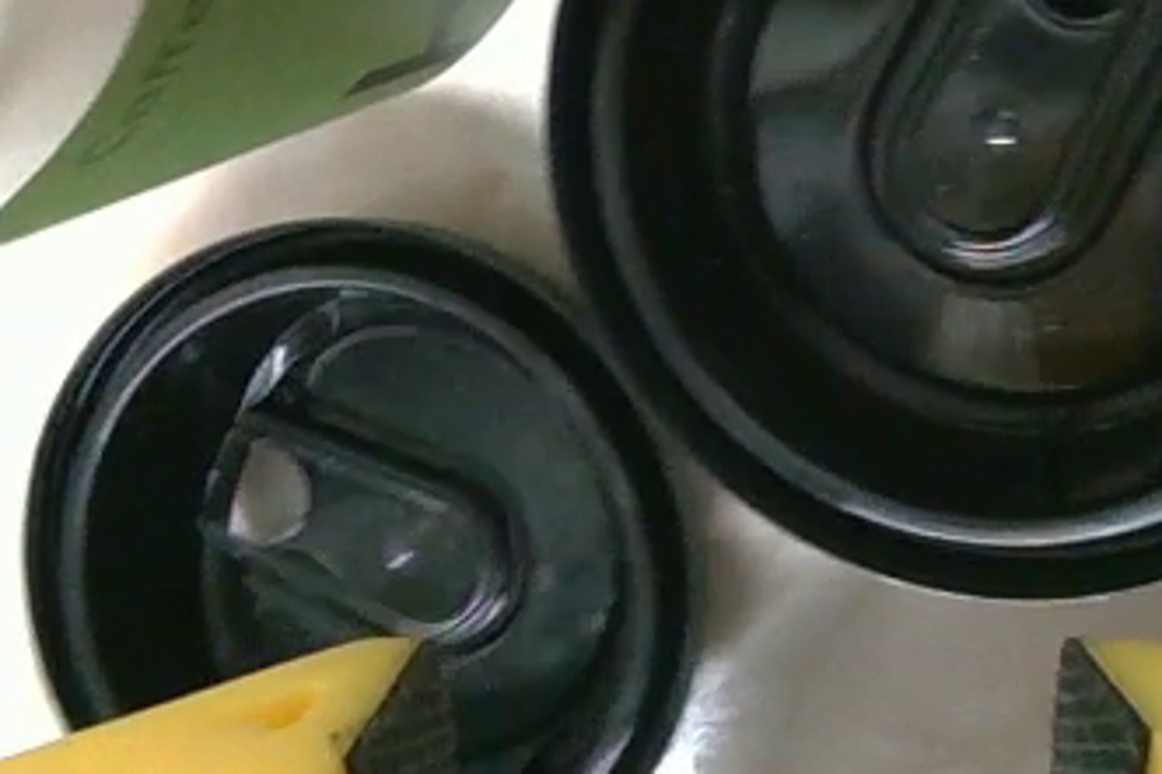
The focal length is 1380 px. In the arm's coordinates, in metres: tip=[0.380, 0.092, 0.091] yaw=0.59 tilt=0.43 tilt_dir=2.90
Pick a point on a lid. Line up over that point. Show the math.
Lid: pixel (344, 432)
Where the gripper would land: (897, 468)
Gap right in the picture ≈ -0.083 m
Gap up in the picture ≈ -0.012 m (measured parallel to the ground, though from here the point appears above the landing spot)
Picture right, in the arm's axes = (cos(yaw), sin(yaw)) = (cos(0.59), sin(0.59)) = (0.831, 0.556)
Picture up, in the arm's axes = (-sin(yaw), cos(yaw)) = (-0.556, 0.831)
Move = gap right × picture right + gap up × picture up = -0.083 × (0.831, 0.556) + (-0.012) × (-0.556, 0.831) = (-0.062, -0.056) m
New position = tip + move = (0.380, 0.092) + (-0.062, -0.056) = (0.318, 0.036) m
Length of the move = √((-0.062)² + (-0.056)²) = 0.084 m
Lined up before the move (within 0.02 m)? 0.084 ≥ 0.02, so no
